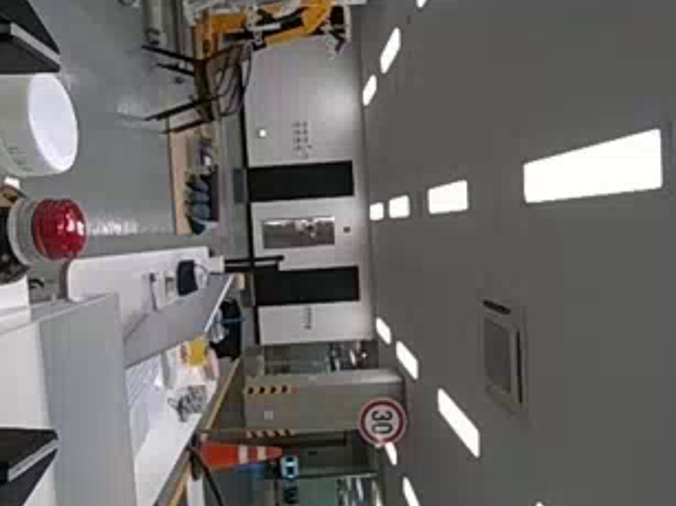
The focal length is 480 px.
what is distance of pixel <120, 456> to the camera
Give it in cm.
I'd estimate 48.9 cm.

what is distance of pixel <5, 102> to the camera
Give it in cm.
I'd estimate 18.7 cm.

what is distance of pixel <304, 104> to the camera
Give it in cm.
I'd estimate 780.8 cm.

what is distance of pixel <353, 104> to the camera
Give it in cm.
I'd estimate 816.2 cm.

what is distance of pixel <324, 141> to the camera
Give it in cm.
I'd estimate 795.0 cm.

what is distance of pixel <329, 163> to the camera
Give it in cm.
I'd estimate 788.3 cm.

